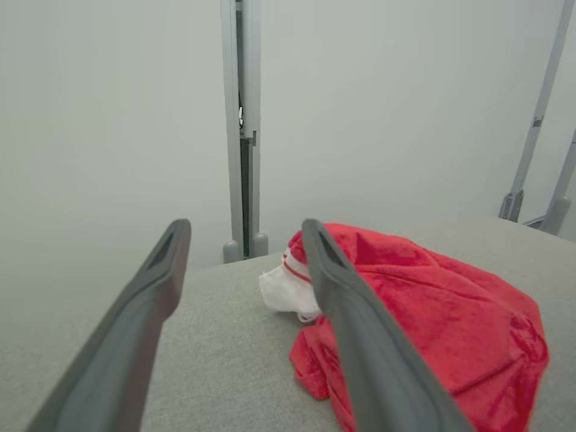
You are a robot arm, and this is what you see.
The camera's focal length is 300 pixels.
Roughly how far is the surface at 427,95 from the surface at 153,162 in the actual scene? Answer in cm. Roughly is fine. about 72 cm
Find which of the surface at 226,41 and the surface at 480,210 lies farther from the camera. the surface at 480,210
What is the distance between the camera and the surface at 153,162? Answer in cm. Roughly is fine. about 56 cm
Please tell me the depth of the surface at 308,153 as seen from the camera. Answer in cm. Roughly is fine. about 72 cm
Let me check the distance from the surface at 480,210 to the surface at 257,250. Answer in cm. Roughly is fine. about 84 cm
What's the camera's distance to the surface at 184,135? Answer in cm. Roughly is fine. about 57 cm
